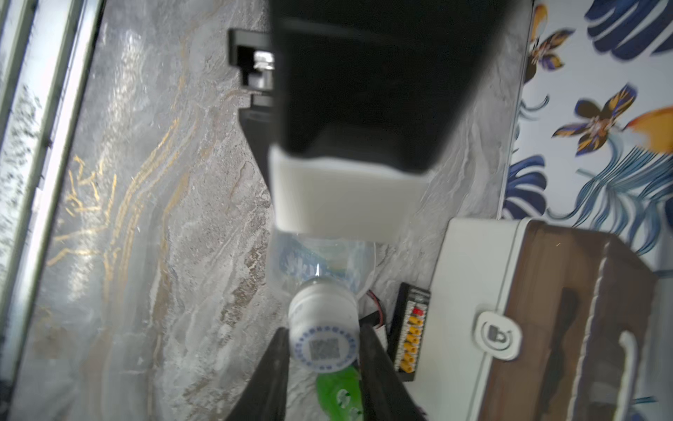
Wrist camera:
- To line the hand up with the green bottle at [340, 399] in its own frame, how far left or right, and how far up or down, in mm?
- Go 17 mm to the right and 258 mm down.
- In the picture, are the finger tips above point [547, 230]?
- No.
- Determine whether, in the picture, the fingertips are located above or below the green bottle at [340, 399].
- The fingertips appear above the green bottle at [340, 399] in the picture.
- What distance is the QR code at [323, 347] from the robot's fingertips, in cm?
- That's about 0.8 cm.
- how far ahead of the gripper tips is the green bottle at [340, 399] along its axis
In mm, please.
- The green bottle at [340, 399]: 107 mm.
